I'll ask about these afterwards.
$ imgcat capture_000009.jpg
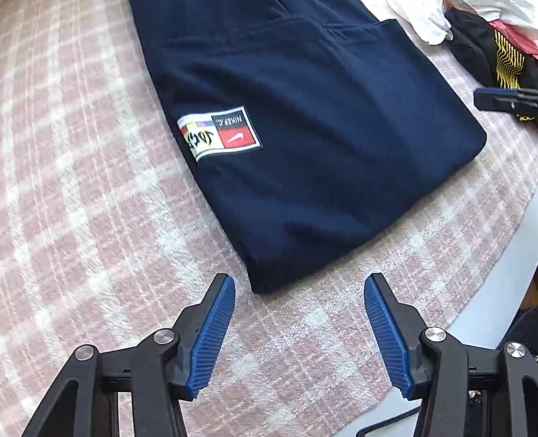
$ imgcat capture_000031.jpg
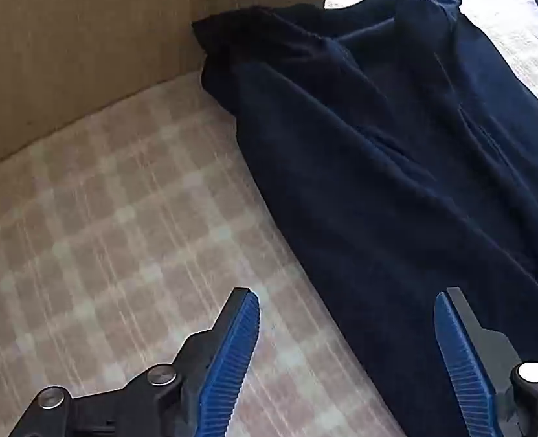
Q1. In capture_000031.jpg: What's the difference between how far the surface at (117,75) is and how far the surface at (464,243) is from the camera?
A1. Approximately 39 mm.

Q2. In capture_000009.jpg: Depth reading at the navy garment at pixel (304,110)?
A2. Depth: 192 mm.

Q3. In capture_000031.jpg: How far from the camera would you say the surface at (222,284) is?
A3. I'd say 218 mm.

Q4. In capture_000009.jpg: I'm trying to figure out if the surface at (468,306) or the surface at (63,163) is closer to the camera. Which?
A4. The surface at (63,163).

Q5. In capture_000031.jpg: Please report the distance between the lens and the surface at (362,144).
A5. I'd estimate 216 mm.

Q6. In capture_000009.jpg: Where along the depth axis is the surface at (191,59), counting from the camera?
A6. Roughly 183 mm.

